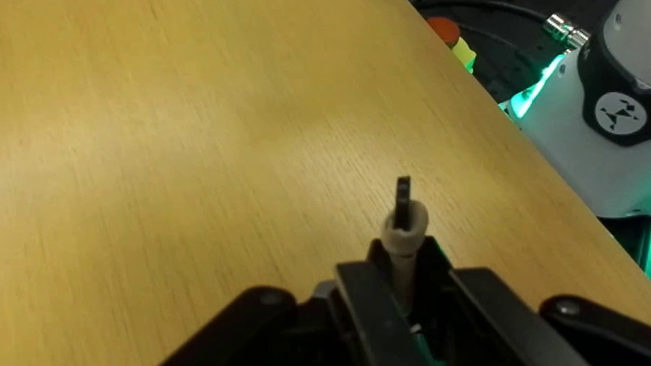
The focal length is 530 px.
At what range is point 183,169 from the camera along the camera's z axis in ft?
1.174

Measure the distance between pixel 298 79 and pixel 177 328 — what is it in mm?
203

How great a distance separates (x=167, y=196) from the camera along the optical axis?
345mm

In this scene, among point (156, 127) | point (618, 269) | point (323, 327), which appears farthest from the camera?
point (156, 127)

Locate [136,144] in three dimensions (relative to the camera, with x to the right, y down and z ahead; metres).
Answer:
(-0.132, -0.027, 0.367)

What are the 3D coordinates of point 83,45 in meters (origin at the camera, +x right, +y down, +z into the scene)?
(-0.193, -0.109, 0.418)

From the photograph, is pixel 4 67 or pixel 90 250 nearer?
pixel 90 250

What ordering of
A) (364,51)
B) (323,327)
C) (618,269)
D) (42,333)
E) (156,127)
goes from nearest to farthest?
(323,327)
(42,333)
(618,269)
(156,127)
(364,51)

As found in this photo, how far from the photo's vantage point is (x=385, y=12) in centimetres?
44.5

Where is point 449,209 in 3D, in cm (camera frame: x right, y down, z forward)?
(8.0, 1.7, 34.6)

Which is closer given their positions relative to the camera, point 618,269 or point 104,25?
point 618,269

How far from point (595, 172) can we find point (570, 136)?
37 mm

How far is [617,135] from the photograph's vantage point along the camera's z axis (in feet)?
1.400

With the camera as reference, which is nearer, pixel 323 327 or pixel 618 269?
pixel 323 327

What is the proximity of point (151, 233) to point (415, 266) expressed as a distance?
22.1 centimetres

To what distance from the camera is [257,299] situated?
4.76 inches

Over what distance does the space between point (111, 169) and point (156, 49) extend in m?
0.114

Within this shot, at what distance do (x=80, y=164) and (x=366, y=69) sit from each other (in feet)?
0.718

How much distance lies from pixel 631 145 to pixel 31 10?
497mm

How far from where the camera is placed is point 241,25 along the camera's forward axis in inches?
17.05

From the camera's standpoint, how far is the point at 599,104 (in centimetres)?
42.2

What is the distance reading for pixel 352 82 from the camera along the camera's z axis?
0.403 m

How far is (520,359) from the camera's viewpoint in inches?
3.92
